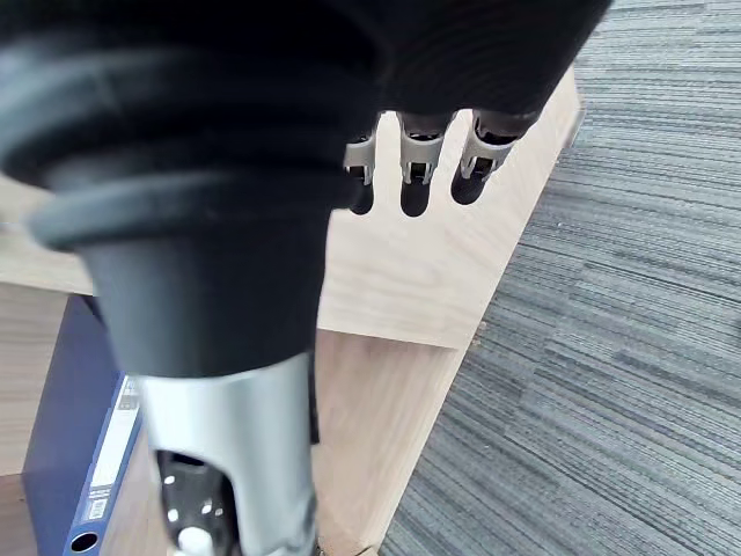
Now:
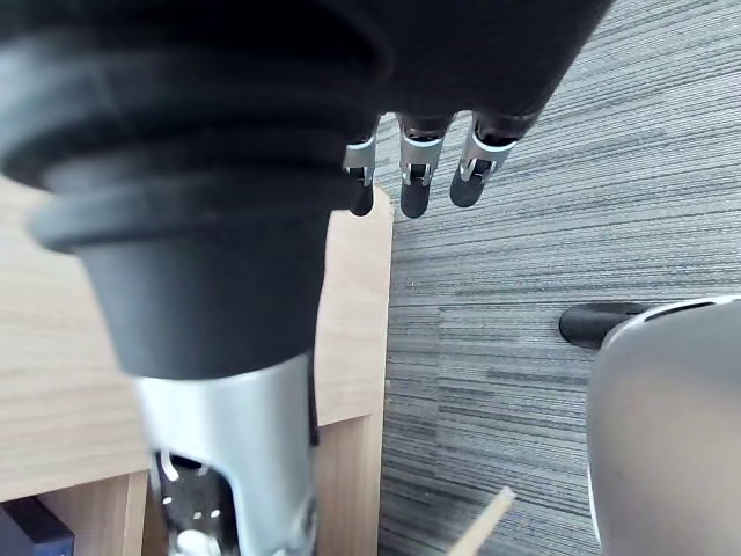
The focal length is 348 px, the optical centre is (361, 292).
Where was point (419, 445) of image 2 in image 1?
[497, 398]
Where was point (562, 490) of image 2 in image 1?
[651, 501]
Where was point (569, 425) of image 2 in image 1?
[694, 442]
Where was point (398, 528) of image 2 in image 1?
[443, 465]
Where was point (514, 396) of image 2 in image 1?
[639, 390]
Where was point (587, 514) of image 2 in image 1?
[670, 534]
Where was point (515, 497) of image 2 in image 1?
[591, 488]
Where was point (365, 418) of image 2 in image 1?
[448, 351]
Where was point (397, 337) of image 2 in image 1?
[515, 280]
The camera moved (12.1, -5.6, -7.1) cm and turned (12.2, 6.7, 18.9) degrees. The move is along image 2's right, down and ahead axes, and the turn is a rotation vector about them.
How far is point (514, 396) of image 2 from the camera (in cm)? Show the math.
Match in image 1: (639, 390)
Lens distortion: small
Corrected for the turn = (639, 390) rotated by (-12.2, -6.7, -18.9) degrees = (618, 373)
Disparity in x = 618 − 514 = 104 px
Pixels from centre = 618 − 361 = 257 px
Depth = (focal length × move right − pixels from centre × move ahead) ÷ disparity = (348 × 12.1 − 257 × (-7.1)) ÷ 104 = (4210.8 − (-1824.7)) ÷ 104 = 6035.5 ÷ 104 = 58.0 cm
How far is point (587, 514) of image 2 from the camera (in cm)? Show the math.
Match in image 1: (670, 534)
Lens distortion: too large to triangulate
Depth ≈ 49.3 cm
